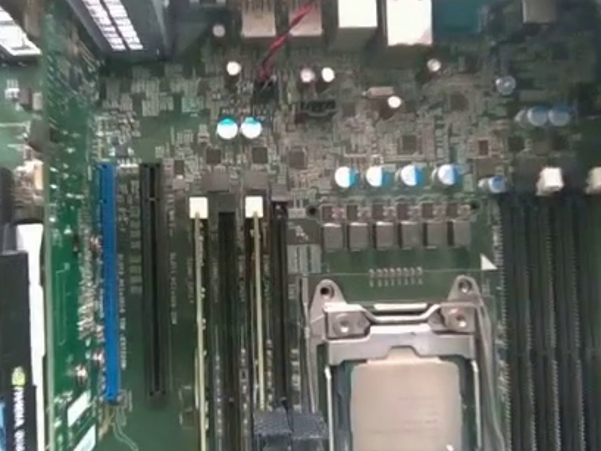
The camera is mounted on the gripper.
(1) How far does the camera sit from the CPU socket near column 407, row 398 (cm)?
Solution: 23.1
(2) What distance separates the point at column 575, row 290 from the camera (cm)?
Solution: 24.7
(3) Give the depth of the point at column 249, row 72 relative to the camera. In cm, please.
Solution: 23.3
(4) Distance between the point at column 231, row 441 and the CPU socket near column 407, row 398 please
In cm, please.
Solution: 7.1
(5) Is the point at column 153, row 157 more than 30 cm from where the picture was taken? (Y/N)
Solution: N
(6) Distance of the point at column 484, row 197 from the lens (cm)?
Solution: 24.4
